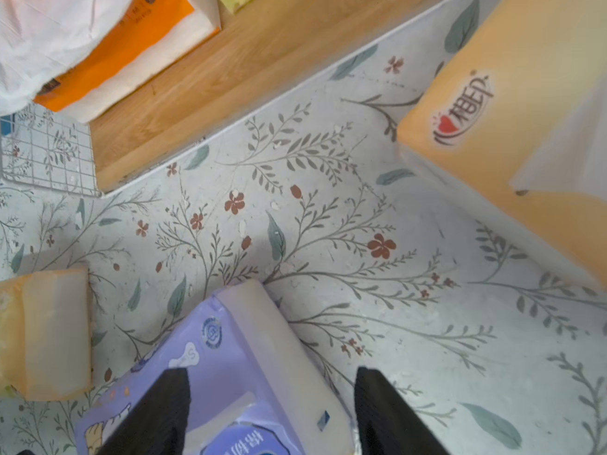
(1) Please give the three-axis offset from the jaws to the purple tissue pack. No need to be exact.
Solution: Left 1 mm, then down 65 mm, then forward 22 mm
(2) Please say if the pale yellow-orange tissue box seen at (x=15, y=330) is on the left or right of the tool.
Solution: Left
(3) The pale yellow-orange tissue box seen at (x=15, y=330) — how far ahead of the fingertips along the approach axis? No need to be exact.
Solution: 113 mm
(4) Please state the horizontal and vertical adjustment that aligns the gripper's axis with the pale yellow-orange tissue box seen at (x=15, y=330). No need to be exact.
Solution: Left 199 mm, then down 97 mm
